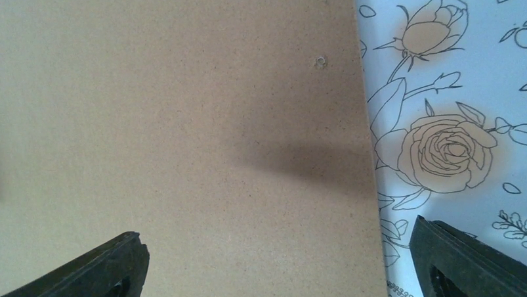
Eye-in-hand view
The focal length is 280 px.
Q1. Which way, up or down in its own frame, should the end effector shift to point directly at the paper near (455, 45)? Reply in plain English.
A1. To aim directly at the paper near (455, 45), the end effector must shift, in its own frame, up.

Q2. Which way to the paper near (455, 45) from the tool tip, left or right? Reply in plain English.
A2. Measured against the claw, the paper near (455, 45) lies right.

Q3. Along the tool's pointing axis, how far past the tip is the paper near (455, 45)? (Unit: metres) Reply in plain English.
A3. The axial distance from the jaws to the paper near (455, 45) is 0.018m.

